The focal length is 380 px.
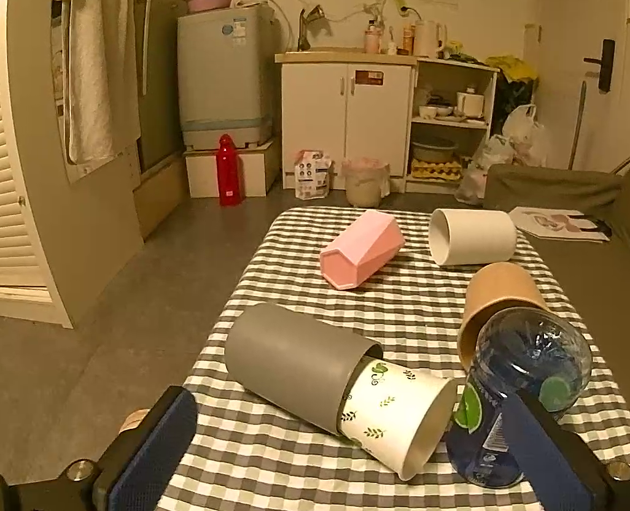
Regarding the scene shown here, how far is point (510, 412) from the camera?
3.69 inches

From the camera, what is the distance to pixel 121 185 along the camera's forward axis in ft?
4.671

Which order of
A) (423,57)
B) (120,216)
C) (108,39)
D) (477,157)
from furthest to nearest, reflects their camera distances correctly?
1. (477,157)
2. (423,57)
3. (120,216)
4. (108,39)

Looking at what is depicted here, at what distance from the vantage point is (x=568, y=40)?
1.445 m

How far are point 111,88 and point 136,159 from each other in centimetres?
44.9

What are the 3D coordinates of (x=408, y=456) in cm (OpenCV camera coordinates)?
(5.1, 11.3, 18.7)

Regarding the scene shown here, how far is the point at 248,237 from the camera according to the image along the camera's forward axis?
1.686 metres

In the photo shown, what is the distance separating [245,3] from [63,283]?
67.27 inches

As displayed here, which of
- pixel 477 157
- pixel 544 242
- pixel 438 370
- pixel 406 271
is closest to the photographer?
pixel 438 370

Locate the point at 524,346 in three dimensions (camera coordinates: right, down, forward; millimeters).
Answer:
(111, 48, 176)

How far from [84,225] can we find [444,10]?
229.0 centimetres

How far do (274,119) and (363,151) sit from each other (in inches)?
21.94

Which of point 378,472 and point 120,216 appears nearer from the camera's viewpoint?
point 378,472

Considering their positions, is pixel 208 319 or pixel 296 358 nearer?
pixel 296 358

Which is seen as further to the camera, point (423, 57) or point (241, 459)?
point (423, 57)

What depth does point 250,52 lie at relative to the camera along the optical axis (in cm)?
173.1

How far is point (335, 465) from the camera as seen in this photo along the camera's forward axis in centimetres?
22.6

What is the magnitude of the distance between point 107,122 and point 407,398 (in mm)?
1378

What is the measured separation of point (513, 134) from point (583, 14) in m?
0.869

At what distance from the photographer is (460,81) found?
1.999m

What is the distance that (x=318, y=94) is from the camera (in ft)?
6.331

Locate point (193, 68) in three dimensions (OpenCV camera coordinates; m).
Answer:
(-0.667, -1.008, 1.785)

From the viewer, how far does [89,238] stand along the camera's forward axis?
1.227 metres
